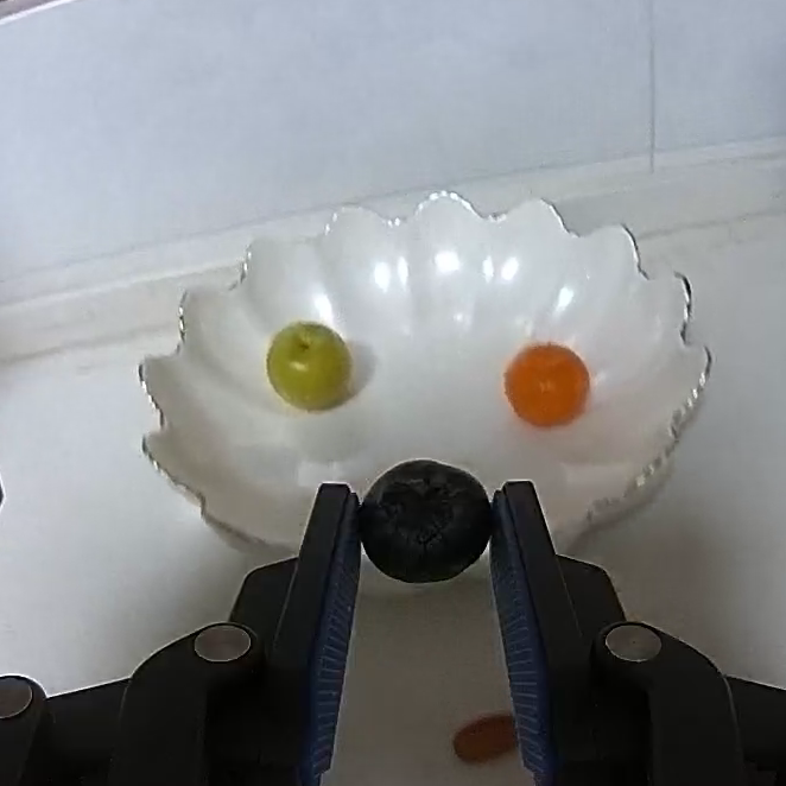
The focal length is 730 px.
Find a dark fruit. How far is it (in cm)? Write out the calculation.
Position in the image: (423, 517)
Opposite edges: (425, 461), (425, 582)
Size in the image = 582 − 461 = 121 px
Real size ≈ 2.0 cm
Distance = focal length × real size ÷ size in the image = 730 × 2.0 ÷ 121 = 12.1 cm
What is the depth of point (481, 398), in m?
0.409
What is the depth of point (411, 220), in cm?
47.5
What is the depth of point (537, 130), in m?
0.498
